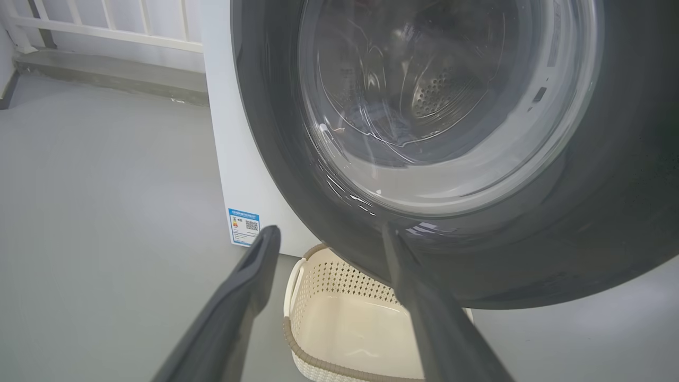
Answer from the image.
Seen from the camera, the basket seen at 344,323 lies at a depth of 20.3 in.
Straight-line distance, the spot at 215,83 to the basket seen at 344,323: 19.2 in.
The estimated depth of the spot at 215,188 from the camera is 29.4 in.
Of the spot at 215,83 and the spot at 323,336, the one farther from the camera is the spot at 323,336.
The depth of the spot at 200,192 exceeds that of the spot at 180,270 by 7.5 in.
